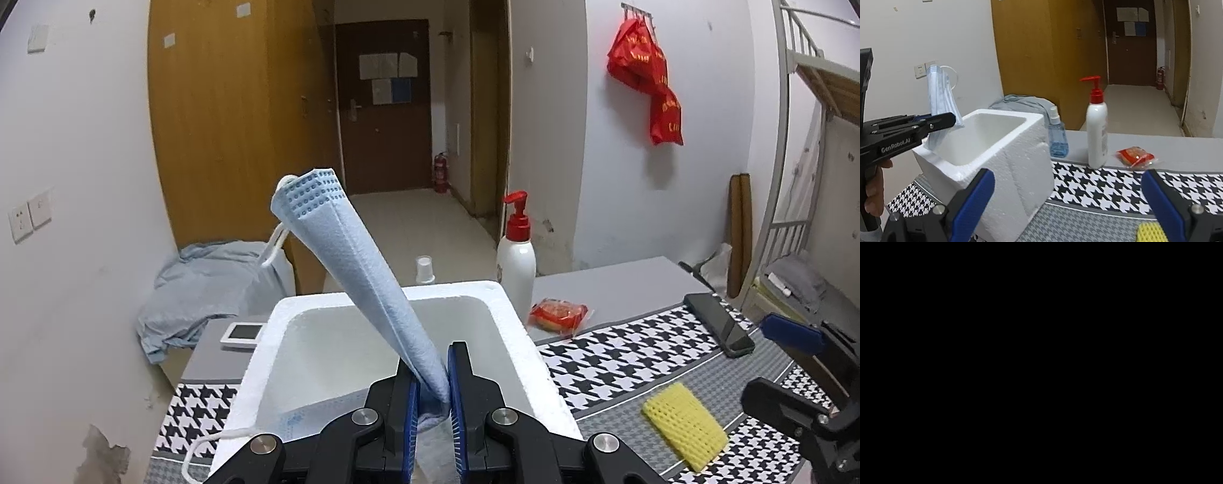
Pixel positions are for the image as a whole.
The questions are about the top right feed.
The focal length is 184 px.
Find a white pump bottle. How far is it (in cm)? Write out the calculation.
Location: (1097, 130)
Edge pixels: (1085, 123), (1107, 121)
Size in pixels = sqrt((1107 - 1085)^2 + (123 - 121)^2) = 22 px
Real size ≈ 4.4 cm
Depth = focal length * real size / size in pixels = 184 * 4.4 / 22 = 36.8 cm
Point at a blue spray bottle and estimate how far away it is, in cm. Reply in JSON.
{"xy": [1057, 135], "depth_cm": 44.1}
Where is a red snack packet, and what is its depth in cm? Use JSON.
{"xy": [1138, 156], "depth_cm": 37.9}
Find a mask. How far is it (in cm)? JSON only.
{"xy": [939, 91], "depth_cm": 19.9}
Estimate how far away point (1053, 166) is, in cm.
42.2
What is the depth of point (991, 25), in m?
1.432
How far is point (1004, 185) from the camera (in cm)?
21.7
